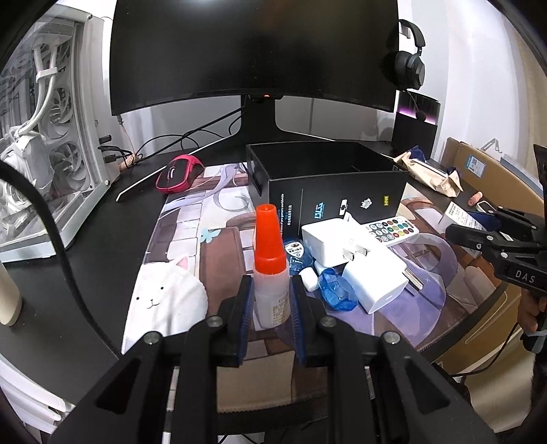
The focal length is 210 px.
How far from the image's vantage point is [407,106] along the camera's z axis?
0.410m

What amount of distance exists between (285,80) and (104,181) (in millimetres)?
395

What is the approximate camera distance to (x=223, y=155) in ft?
1.446

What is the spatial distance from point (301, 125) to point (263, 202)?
1.461ft

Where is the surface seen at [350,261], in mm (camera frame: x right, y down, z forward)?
(64, 28, 161)

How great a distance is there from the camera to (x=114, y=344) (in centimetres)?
11.6

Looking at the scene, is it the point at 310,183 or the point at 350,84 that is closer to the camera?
the point at 310,183

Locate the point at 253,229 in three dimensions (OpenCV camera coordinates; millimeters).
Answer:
(-20, 2, 233)

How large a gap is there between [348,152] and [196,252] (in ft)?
0.840

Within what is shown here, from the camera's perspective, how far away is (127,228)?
9.34 inches

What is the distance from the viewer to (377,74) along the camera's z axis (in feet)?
1.048

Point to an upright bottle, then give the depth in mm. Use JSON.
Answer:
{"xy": [271, 270], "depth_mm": 107}

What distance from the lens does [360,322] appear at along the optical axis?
0.141m

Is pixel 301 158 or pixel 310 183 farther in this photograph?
pixel 301 158

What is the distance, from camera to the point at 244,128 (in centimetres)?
48.5

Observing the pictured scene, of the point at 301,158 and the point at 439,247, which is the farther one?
the point at 301,158

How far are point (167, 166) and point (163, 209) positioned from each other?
0.090 metres

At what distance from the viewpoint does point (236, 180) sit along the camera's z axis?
13.22 inches
